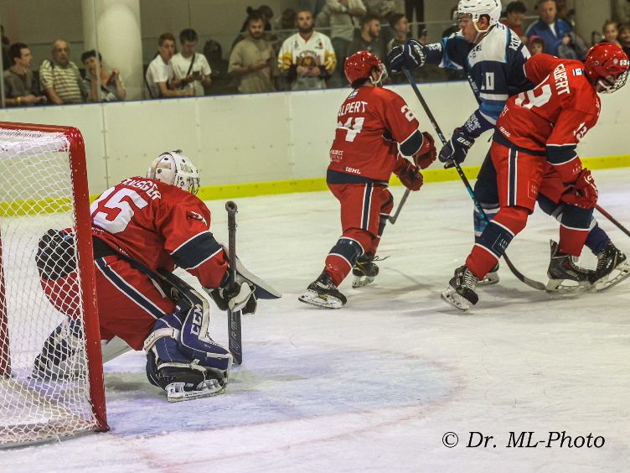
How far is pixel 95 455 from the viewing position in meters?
5.43

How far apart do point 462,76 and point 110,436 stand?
44.4 ft

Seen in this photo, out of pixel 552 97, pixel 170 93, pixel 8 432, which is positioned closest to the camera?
pixel 8 432

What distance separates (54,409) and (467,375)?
4.53ft

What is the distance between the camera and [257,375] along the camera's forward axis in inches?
276

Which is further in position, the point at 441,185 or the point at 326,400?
the point at 441,185

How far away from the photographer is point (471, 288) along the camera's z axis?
8.79m

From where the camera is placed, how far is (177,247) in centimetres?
624

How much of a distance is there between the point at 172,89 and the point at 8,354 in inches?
418

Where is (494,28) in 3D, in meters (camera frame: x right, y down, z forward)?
(0.84, -0.97, 9.67)

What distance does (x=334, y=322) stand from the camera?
28.6 ft

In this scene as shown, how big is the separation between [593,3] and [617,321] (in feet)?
40.6

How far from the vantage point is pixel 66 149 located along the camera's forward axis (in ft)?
18.7

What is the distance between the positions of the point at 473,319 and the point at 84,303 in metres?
3.09

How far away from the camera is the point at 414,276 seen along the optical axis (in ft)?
35.1

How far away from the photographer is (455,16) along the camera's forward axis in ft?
32.5

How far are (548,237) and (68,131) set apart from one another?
698 centimetres

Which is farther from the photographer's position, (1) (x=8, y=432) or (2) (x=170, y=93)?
(2) (x=170, y=93)

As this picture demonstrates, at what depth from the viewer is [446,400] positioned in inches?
245

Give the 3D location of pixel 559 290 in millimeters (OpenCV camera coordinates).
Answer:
(1125, 249, 9548)

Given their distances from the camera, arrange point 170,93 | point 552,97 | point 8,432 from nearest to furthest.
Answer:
point 8,432 → point 552,97 → point 170,93

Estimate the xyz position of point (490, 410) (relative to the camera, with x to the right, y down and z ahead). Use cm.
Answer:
(50, 50, 596)
